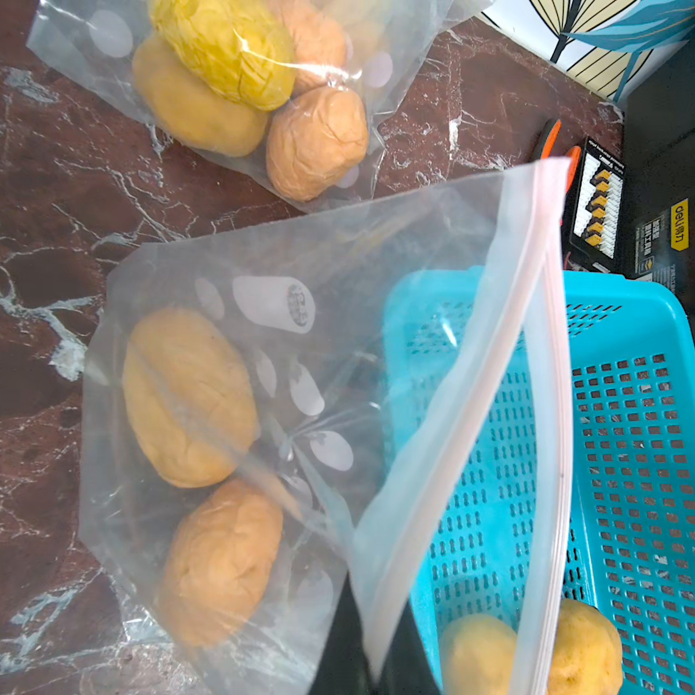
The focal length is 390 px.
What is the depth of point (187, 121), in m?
0.262
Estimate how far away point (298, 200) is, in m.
0.302
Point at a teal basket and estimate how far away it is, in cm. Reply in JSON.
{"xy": [652, 556], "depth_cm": 31.7}
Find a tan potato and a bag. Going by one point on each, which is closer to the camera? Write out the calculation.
Tan potato: at (223, 551), depth ≈ 19.5 cm
Bag: at (204, 78), depth ≈ 23.3 cm
Compare the depths: 19.5 < 23.3
Answer: tan potato
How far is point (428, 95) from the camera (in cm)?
39.9
